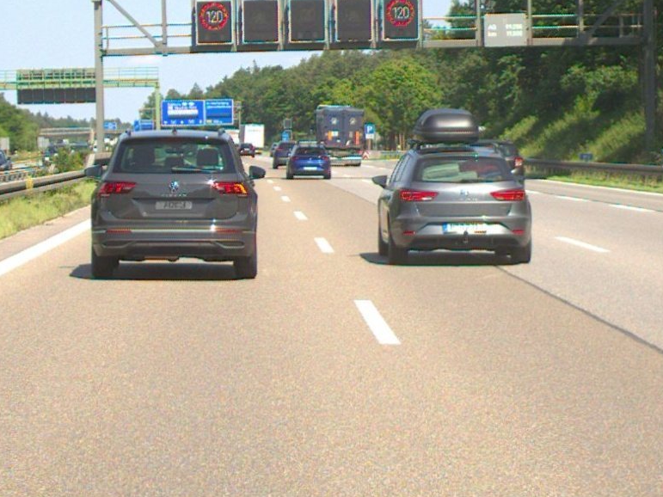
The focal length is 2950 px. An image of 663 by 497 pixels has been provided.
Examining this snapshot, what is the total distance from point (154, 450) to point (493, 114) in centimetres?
2041

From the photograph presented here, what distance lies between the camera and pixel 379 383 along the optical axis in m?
18.6

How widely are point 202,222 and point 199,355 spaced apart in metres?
8.96

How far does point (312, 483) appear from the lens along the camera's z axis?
1310cm

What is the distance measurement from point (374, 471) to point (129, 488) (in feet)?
4.14

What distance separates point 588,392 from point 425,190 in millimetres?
16433

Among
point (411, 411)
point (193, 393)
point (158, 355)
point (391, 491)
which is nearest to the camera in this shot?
point (391, 491)

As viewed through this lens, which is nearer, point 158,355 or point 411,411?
point 411,411

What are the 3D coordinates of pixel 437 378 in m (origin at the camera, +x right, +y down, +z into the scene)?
(0.68, 0.83, 18.96)

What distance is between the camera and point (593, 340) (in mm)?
22274

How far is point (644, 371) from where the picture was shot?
1932cm

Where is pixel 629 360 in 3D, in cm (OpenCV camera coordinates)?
(205, 77, 2040)

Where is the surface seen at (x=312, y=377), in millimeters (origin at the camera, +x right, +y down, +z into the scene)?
(-120, 821, 18950)

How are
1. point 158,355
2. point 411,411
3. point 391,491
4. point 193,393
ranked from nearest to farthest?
point 391,491 → point 411,411 → point 193,393 → point 158,355

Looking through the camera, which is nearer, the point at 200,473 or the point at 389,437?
the point at 200,473

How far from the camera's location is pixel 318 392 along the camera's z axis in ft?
58.1

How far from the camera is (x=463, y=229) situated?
3391 centimetres

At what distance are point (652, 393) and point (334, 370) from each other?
100 inches

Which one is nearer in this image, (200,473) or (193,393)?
(200,473)

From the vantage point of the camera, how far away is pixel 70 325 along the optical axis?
79.2ft

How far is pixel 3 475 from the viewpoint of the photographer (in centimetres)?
1335

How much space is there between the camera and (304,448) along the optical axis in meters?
14.6

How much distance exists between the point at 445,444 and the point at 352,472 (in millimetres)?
1340
